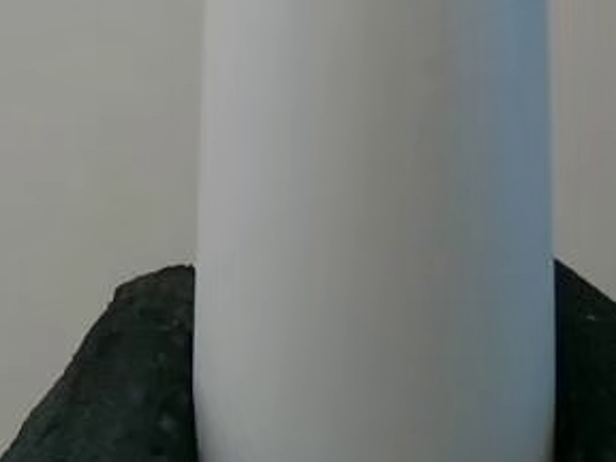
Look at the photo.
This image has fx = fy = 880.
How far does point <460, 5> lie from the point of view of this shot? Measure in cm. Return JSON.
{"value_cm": 6.5}
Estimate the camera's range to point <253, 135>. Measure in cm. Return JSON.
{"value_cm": 6.8}
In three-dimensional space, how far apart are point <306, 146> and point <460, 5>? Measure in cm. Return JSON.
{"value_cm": 1.6}
